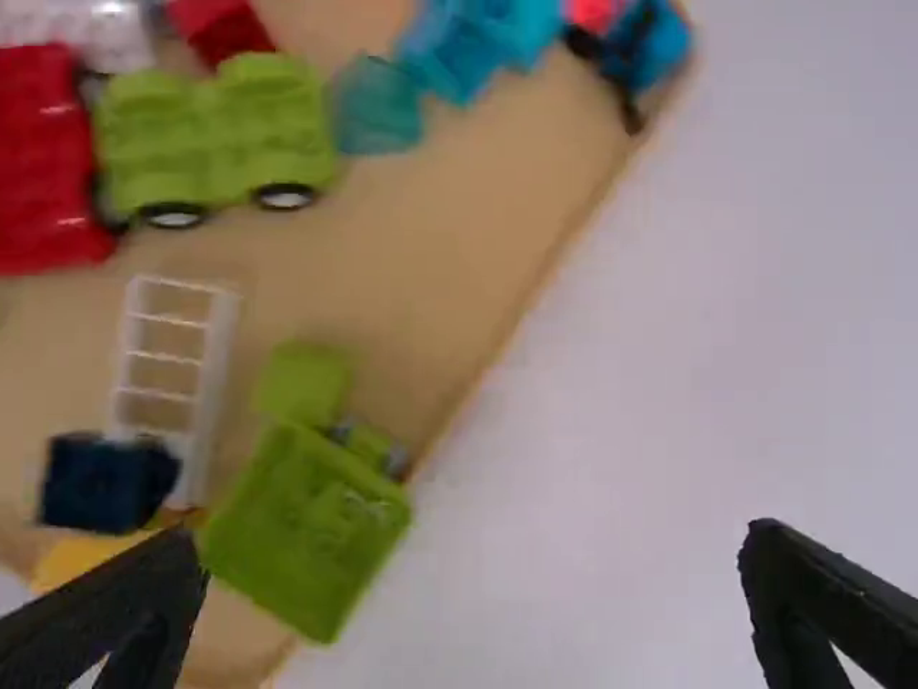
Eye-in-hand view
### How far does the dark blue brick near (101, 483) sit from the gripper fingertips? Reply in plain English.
Straight-line range from the fingertips to the dark blue brick near (101, 483): 17.5 cm.

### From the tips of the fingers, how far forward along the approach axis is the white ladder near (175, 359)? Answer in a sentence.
The along-axis distance from the fingertips to the white ladder near (175, 359) works out to 15.0 cm.

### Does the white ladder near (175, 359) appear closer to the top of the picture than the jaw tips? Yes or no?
Yes.

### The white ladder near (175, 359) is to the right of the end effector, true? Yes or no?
No.

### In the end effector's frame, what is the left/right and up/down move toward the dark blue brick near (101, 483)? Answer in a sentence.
Aligning the claw with the dark blue brick near (101, 483) in the gripper's frame takes 13.7 cm left and 6.1 cm down.

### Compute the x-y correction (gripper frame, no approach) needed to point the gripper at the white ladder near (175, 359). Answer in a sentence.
The in-plane displacement from the gripper axis to the white ladder near (175, 359) amounts to 13.2 cm left and 4.0 cm down.

